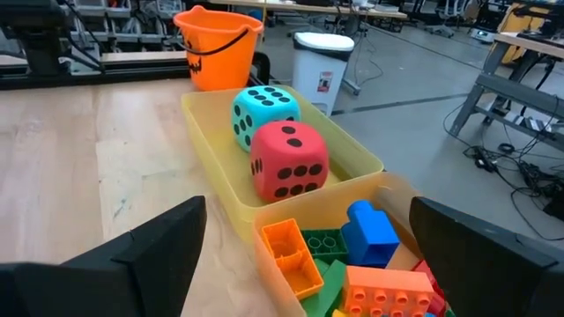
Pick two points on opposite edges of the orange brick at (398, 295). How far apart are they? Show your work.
Real span ≈ 6.4 cm
Opposite edges: (344, 290), (431, 298)
Span in the image = √((431 - 344)² + (298 - 290)²) = 87 px
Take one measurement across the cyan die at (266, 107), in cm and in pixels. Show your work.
Real span ≈ 10.0 cm
Opposite edges: (232, 128), (289, 94)
Span in the image = √((289 - 232)² + (128 - 94)²) = 66 px
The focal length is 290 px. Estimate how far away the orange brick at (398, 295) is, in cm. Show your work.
Depth = focal length × real span / span in the image = 290 × 6.4 / 87 = 21.3 cm
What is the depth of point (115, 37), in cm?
181.8
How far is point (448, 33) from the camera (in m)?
5.420
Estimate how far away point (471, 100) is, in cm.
228.7
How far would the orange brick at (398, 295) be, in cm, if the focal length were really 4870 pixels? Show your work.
Depth = focal length × real span / span in the image = 4870 × 6.4 / 87 = 358.3 cm
